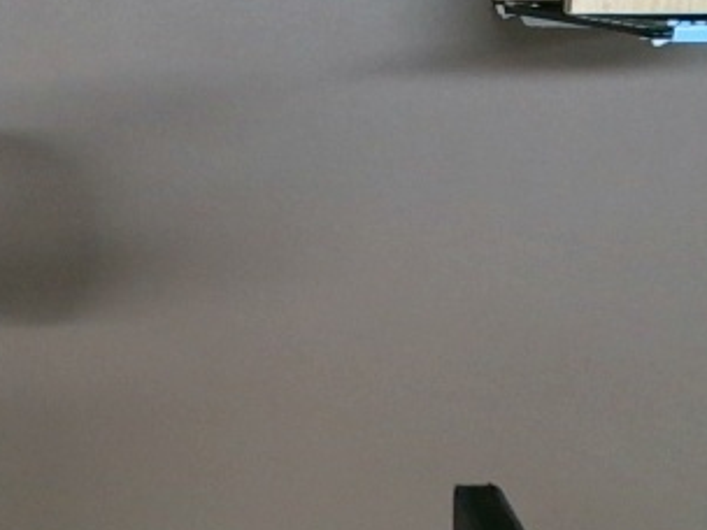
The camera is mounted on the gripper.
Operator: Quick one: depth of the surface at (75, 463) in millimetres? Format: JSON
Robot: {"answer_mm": 666}
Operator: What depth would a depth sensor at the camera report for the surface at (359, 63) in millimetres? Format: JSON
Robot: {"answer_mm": 593}
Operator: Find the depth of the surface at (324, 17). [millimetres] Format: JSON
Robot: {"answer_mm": 581}
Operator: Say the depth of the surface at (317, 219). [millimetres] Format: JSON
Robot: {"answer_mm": 624}
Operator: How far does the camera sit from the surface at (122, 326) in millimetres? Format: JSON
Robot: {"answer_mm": 636}
